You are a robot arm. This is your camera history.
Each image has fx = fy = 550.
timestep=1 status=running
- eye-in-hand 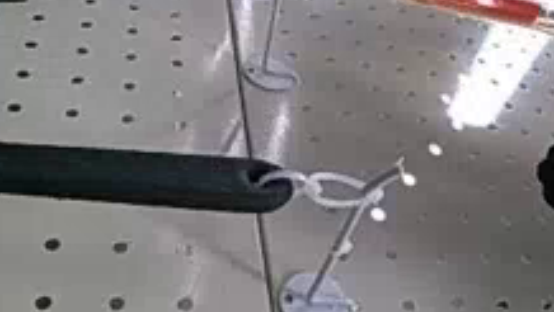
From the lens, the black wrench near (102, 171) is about 16 cm away.
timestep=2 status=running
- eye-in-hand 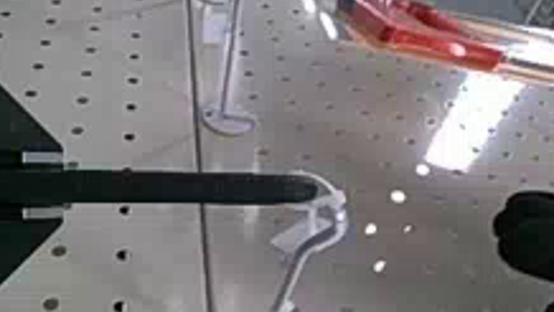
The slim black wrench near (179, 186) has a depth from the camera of 14 cm.
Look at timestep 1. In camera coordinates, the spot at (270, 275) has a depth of 26 cm.
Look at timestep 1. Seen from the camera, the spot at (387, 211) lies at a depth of 31 cm.
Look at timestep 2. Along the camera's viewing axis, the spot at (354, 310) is 28 cm out.
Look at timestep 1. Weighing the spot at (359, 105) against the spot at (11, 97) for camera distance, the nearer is the spot at (11, 97).
